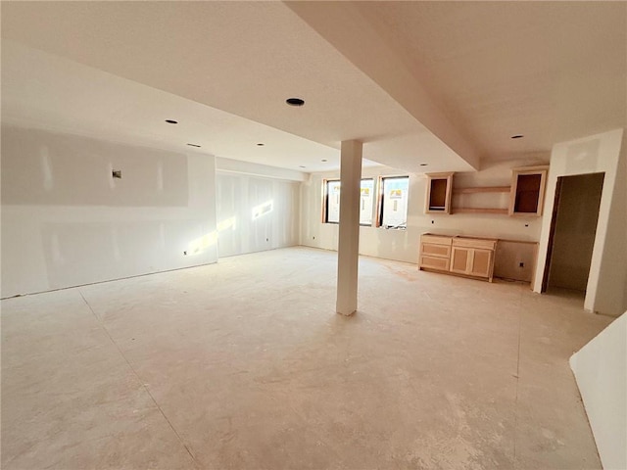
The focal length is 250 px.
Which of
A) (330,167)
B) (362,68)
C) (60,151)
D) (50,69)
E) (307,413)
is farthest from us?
(330,167)

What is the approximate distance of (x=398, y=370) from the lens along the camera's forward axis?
2.06m

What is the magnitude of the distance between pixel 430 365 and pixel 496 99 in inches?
96.1

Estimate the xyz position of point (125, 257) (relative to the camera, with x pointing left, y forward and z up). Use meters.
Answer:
(3.38, 4.48, -0.40)

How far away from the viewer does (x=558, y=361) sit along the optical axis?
2.20 meters

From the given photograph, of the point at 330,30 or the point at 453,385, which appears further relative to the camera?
the point at 453,385

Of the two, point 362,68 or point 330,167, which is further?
point 330,167

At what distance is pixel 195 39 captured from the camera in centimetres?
117

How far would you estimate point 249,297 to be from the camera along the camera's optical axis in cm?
364

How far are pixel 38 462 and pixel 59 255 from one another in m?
3.62

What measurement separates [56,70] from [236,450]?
307 centimetres

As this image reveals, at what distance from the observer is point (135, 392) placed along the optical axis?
1792 mm

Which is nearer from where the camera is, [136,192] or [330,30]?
[330,30]

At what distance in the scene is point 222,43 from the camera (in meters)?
1.19

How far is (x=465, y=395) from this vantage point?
5.93ft

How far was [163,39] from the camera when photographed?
1.18 m

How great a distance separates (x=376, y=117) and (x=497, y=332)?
2600 millimetres

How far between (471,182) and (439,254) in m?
1.65

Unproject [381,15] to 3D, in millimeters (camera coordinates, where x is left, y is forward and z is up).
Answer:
(-355, 1295, 1146)

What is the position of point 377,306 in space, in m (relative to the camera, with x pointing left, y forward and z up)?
(-0.87, 3.35, -0.97)

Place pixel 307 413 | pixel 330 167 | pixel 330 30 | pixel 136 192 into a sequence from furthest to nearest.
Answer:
pixel 330 167, pixel 136 192, pixel 307 413, pixel 330 30

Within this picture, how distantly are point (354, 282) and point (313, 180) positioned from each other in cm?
533

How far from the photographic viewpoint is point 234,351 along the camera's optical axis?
2311 millimetres
